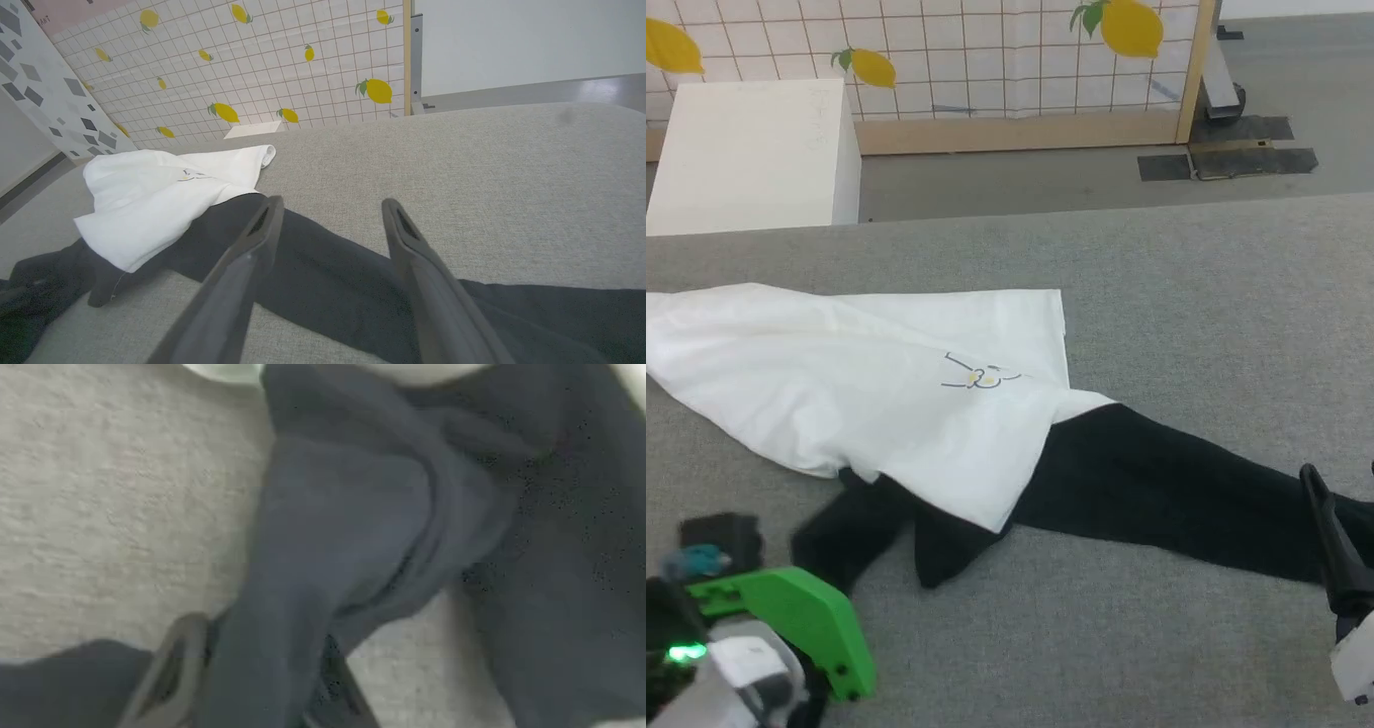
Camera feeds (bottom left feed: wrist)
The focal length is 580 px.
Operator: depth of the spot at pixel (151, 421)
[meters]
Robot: I'd say 0.14 meters.
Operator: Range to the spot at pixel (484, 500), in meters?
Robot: Approximately 0.15 meters.
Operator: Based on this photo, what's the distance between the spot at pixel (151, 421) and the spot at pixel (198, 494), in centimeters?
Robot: Just about 2 centimeters.
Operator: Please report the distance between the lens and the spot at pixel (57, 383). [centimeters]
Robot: Approximately 14 centimeters.
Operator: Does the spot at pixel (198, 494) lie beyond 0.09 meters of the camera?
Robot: Yep.
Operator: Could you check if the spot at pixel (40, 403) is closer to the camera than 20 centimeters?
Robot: Yep.
